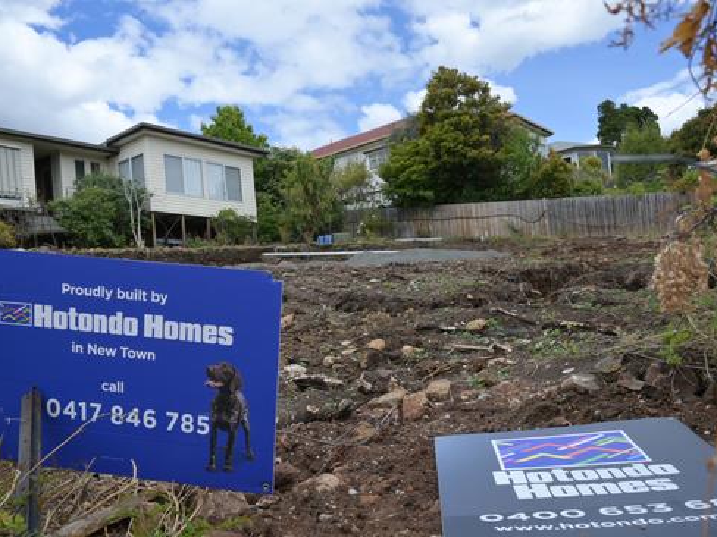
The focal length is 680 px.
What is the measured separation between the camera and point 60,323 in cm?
195

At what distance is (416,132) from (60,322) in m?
31.7

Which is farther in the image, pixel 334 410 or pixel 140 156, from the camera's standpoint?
pixel 140 156

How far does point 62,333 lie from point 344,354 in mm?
3129

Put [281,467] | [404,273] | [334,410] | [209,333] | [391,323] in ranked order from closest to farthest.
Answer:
[209,333] < [281,467] < [334,410] < [391,323] < [404,273]

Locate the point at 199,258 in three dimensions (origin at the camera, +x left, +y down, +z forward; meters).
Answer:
(4.18, -0.25, 17.78)

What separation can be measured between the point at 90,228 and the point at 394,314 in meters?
17.0

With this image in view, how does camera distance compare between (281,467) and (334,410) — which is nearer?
(281,467)

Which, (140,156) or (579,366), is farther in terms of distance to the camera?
(140,156)

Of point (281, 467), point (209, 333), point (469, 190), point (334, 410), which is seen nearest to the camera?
point (209, 333)

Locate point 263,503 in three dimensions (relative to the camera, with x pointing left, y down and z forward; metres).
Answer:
(0.32, 0.79, 2.27)

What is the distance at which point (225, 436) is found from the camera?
6.47 ft

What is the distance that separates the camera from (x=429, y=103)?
1157 inches

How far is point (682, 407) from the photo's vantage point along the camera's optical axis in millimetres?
2672

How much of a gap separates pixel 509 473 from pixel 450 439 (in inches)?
14.4

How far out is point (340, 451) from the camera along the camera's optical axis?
2800 millimetres

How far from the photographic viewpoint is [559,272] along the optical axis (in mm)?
9798

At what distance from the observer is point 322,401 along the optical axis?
3.74 metres

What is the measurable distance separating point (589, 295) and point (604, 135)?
57.5m

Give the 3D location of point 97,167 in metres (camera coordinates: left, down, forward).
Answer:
(9.90, -3.82, 25.71)

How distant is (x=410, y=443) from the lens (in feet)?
8.99

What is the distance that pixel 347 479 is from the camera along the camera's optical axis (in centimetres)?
244

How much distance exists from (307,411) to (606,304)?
3.47 meters
